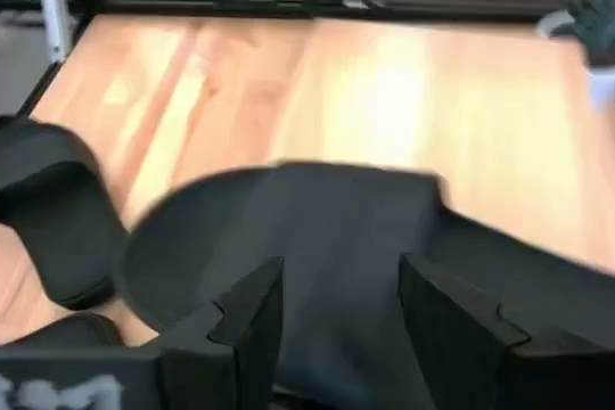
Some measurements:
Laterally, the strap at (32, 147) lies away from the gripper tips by 307 mm left.
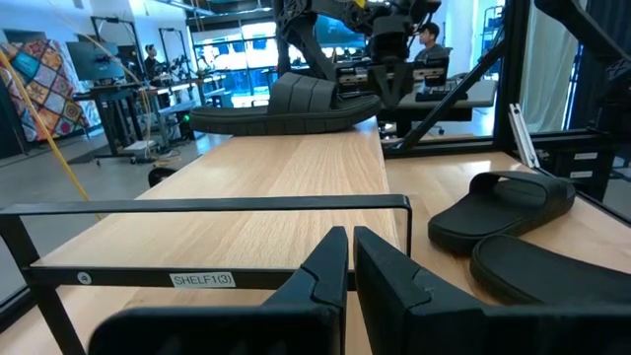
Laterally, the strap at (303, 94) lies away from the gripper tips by 31 mm left.
